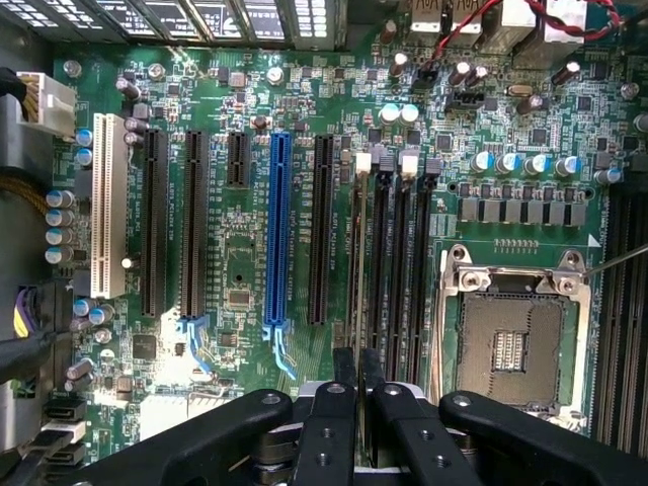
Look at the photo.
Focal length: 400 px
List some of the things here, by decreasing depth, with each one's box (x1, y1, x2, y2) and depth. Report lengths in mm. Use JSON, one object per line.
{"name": "green computer motherboard", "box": [55, 30, 645, 461], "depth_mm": 190}
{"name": "white plastic power connector", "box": [16, 72, 77, 138], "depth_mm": 176}

